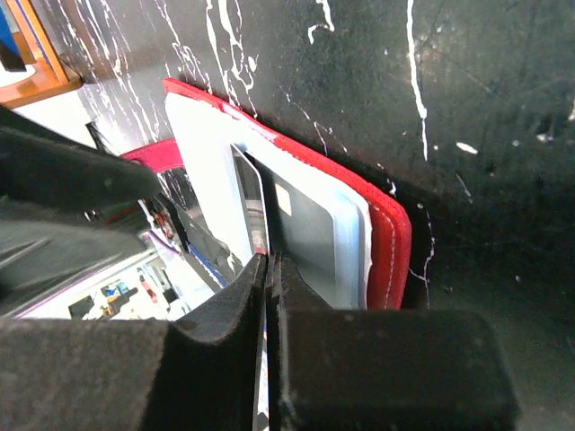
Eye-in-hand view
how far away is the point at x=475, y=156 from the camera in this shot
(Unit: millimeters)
Approx. 71 mm
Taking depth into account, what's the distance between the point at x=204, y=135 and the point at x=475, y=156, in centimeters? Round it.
Approx. 12 cm
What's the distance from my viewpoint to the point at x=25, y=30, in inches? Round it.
Approx. 18 in
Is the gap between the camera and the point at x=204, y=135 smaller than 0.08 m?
No
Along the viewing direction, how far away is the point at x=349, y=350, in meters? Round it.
Approx. 0.03 m
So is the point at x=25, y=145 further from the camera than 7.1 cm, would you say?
Yes
